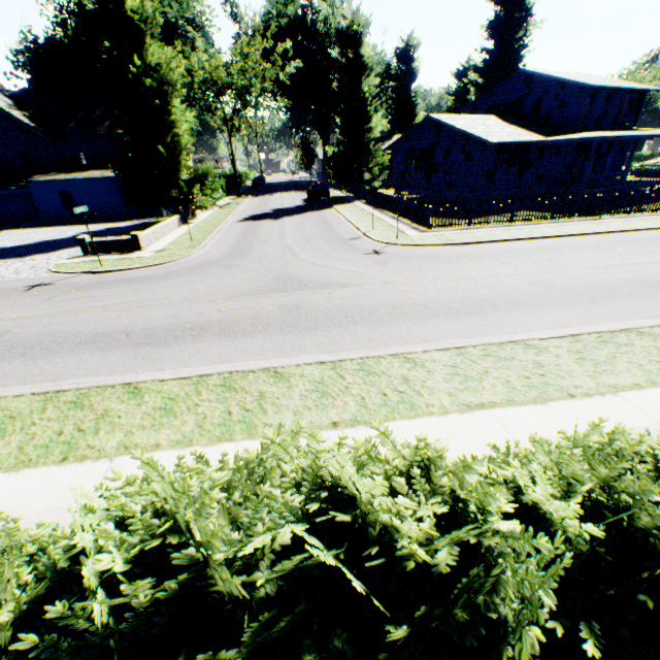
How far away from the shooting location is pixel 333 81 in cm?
5516

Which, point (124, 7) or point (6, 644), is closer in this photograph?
point (6, 644)

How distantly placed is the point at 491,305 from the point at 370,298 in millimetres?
3380

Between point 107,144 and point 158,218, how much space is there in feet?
32.8

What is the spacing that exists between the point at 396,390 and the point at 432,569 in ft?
11.6

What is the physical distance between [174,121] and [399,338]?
2434 cm

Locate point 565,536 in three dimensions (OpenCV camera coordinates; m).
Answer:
(2.14, 1.88, 3.00)

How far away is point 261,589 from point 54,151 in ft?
139

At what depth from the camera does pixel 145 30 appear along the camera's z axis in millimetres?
20281

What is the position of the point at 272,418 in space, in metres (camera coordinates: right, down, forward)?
(-0.94, 1.44, 5.39)

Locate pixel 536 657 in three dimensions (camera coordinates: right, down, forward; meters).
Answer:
(1.67, 2.64, 2.66)

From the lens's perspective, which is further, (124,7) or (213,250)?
(124,7)

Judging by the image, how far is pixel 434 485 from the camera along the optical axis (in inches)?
121

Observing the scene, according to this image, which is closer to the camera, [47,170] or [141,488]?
[141,488]

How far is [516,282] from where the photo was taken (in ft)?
35.2

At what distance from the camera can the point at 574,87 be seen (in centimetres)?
2623

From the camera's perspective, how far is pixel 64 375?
7.03 meters

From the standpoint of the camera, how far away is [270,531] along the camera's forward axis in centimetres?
276

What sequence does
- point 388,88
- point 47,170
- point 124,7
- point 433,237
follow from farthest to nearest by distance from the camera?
point 388,88 > point 47,170 > point 124,7 > point 433,237

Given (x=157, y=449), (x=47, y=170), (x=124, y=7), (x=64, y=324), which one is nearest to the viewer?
(x=157, y=449)

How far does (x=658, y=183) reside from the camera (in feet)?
90.6

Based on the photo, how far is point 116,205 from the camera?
29234mm

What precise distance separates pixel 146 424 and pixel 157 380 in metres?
1.32
